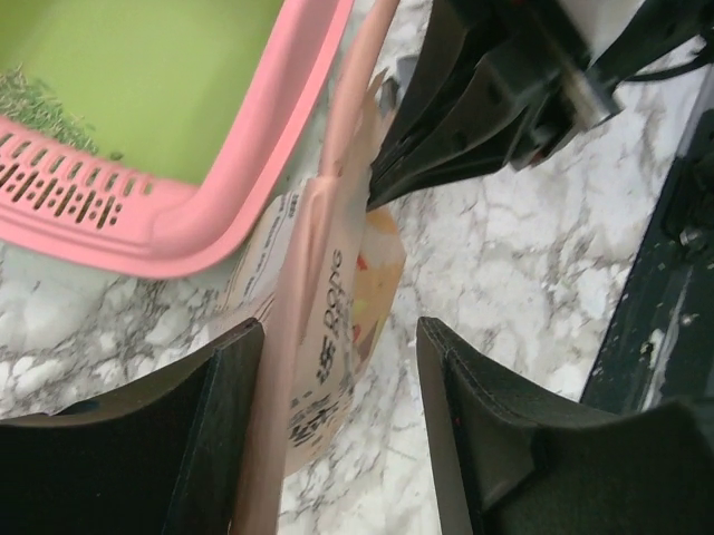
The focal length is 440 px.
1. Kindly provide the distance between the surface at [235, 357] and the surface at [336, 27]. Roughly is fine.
13 inches
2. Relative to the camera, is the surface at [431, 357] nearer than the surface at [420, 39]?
yes
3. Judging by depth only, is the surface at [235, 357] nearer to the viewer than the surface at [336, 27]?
yes
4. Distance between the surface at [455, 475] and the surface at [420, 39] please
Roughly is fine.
19 inches
